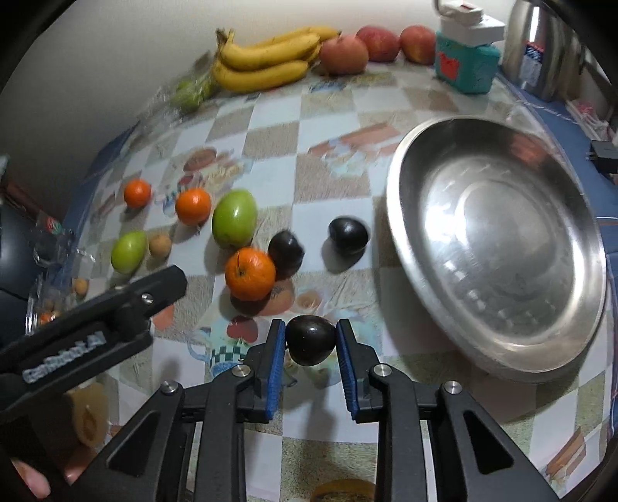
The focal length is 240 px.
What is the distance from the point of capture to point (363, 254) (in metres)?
0.168

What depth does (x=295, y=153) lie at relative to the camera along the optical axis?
0.714 feet

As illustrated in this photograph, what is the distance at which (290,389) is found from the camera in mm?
146

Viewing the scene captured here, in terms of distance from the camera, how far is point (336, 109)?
0.230 m

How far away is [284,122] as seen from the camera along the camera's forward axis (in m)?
0.241

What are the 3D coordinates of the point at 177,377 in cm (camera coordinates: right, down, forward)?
(-11.1, 9.6, 16.4)

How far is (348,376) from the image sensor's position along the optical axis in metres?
0.076

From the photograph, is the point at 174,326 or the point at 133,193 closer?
the point at 174,326

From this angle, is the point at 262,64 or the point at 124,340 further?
the point at 262,64

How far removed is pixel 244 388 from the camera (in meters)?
0.069

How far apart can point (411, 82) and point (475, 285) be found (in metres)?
0.282

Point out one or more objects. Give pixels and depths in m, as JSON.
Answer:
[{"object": "empty steel bowl", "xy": [494, 239], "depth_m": 0.145}, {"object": "orange", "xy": [250, 274], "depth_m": 0.152}, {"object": "dark plum", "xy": [311, 340], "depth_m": 0.112}]

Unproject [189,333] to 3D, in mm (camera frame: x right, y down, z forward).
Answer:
(-99, 57, 176)

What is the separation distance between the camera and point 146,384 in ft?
0.552

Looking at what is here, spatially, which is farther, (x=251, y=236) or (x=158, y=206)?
(x=158, y=206)

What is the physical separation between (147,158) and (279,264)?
1.097 ft

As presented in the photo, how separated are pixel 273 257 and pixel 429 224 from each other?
0.389 ft

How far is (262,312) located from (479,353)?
146mm
